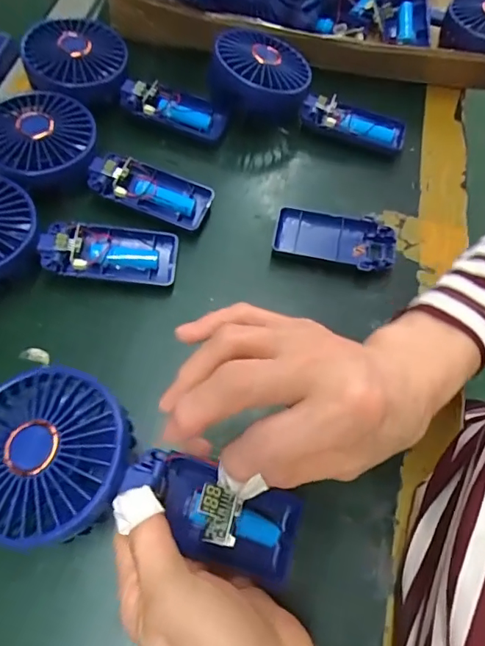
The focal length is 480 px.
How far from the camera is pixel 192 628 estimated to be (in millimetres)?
183

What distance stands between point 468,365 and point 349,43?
13.36 inches

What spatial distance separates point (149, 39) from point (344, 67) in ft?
0.67

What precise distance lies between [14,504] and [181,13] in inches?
17.30

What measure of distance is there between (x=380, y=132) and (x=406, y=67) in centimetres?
8.7

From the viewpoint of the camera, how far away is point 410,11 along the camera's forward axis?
0.49m

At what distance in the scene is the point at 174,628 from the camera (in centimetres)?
18.3

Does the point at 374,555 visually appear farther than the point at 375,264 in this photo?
No

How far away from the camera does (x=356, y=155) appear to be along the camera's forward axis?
16.91 inches

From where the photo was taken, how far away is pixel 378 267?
1.187ft

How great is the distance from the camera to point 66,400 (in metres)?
0.25

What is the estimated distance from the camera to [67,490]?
8.85 inches

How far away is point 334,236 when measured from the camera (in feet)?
1.25

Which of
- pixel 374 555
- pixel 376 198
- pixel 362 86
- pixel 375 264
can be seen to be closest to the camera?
pixel 374 555

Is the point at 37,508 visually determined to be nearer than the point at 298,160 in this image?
Yes

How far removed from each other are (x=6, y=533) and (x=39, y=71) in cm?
36.0

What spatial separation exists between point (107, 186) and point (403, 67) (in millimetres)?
306

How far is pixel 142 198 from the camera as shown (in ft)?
1.24

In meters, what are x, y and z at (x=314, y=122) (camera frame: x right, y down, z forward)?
(0.064, -0.178, 0.426)

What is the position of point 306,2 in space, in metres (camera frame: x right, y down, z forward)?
(0.067, -0.336, 0.501)

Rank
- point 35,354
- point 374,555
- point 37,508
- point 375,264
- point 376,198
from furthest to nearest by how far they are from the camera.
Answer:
1. point 376,198
2. point 375,264
3. point 35,354
4. point 374,555
5. point 37,508

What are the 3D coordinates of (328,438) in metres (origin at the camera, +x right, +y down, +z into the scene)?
(0.034, 0.046, 0.189)

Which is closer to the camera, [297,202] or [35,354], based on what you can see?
[35,354]
